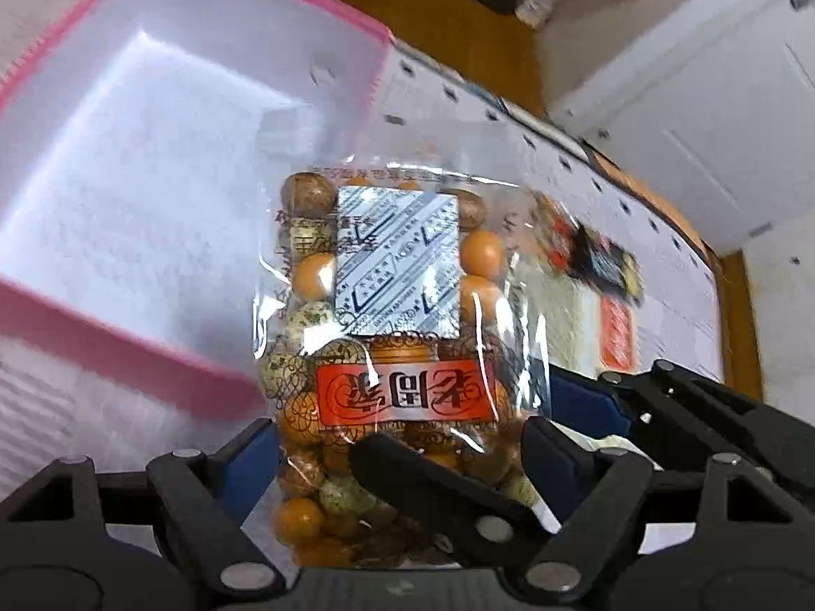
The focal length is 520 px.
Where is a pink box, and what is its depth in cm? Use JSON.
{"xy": [98, 214], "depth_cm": 30.6}
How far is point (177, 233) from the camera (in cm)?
33.2
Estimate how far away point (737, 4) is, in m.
0.931
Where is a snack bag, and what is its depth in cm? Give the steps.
Position in the image: (397, 322)
Opposite edges: (260, 375), (546, 352)
Size in pixels = sqrt((546 - 260)^2 + (375 - 352)^2) = 287 px
Real size: about 8.6 cm
Distance = focal length * real size / size in pixels = 520 * 8.6 / 287 = 15.6 cm
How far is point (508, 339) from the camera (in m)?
0.153
